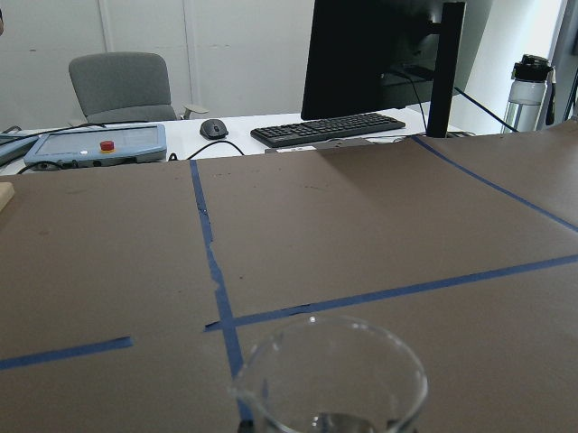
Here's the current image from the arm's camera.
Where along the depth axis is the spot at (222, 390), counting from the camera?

272mm.

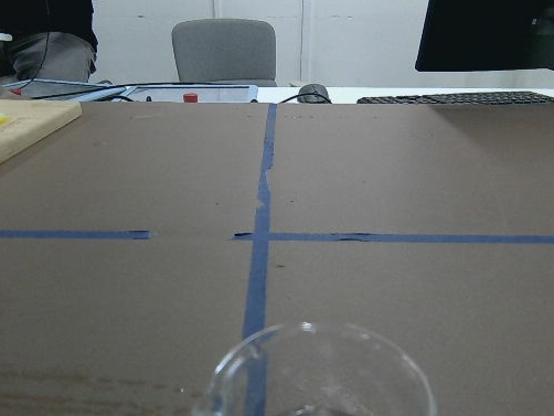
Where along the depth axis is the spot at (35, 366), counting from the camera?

214mm.

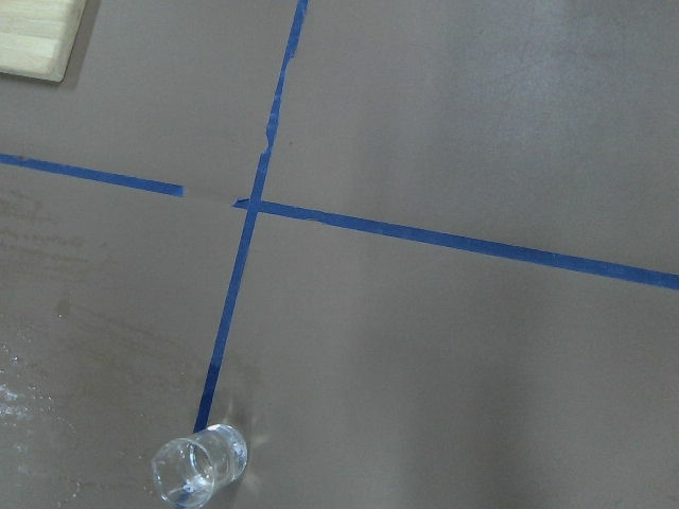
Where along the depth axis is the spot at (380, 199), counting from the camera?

389mm.

